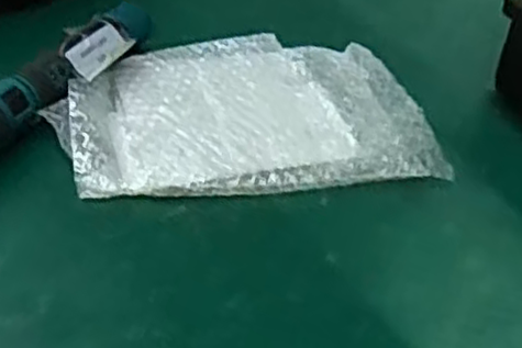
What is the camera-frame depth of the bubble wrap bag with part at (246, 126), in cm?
57.7
